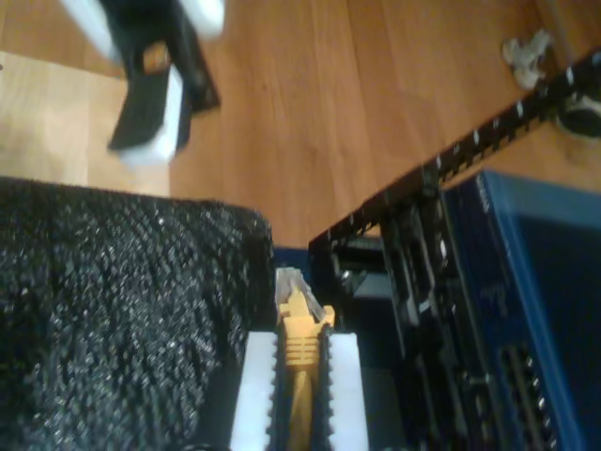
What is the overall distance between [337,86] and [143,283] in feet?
5.646

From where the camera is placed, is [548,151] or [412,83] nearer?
[412,83]

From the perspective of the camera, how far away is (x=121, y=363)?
0.464 m

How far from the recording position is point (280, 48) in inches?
79.34

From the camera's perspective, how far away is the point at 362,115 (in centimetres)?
212.3

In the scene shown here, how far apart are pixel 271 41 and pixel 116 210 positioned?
1625mm

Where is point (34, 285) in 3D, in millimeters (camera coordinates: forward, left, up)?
(445, 211, -48)

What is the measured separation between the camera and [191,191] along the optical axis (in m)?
1.612

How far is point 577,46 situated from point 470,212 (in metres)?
2.909

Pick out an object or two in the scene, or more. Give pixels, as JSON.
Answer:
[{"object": "orange-yellow cable", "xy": [300, 396]}, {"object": "plug", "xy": [298, 314]}]

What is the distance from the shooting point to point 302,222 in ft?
5.813

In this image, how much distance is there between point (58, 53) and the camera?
5.119 feet

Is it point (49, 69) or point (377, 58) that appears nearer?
point (49, 69)

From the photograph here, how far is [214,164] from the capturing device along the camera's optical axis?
1.685 metres

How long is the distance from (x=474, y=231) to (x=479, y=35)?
264.7cm

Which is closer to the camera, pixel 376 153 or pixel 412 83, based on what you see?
pixel 376 153

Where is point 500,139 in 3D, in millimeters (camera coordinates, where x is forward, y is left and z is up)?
(455, -153, 66)

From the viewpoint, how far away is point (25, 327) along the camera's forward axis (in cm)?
43.3
